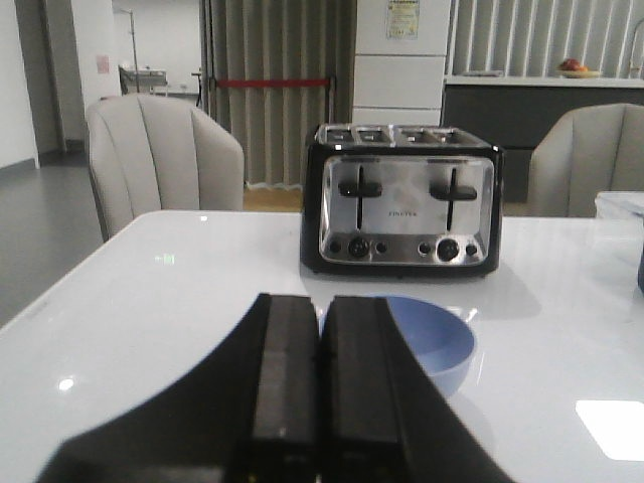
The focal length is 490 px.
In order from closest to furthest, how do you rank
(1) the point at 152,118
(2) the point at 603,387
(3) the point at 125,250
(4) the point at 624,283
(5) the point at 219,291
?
(2) the point at 603,387, (5) the point at 219,291, (4) the point at 624,283, (3) the point at 125,250, (1) the point at 152,118

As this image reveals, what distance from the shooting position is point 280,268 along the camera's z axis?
0.684 meters

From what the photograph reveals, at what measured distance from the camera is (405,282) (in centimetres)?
64.8

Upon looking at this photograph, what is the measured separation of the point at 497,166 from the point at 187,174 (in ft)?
4.001

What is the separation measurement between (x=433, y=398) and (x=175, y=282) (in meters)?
0.593

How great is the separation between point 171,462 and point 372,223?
57.5cm

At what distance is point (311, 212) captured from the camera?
2.071 feet

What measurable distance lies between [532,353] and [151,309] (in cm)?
41.1

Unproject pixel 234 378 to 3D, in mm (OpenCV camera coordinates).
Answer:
(-15, 27, 82)

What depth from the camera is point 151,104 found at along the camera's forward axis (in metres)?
1.584

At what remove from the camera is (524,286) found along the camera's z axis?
64.5cm

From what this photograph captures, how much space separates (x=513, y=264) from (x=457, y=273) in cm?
12.7

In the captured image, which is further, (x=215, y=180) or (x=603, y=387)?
(x=215, y=180)

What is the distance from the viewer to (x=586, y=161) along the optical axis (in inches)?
63.75

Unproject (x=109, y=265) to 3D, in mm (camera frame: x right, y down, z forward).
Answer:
(-294, 63, 683)

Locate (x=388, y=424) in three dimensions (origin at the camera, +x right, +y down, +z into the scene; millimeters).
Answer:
(10, 31, 74)

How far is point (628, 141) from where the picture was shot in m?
1.585

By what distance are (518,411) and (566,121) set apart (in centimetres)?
147.9

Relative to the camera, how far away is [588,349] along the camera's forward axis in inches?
19.75

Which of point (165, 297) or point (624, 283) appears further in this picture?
point (624, 283)

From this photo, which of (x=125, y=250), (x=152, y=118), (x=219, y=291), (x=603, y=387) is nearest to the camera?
(x=603, y=387)

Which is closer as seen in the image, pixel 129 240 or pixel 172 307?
pixel 172 307

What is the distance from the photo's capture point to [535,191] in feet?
5.342
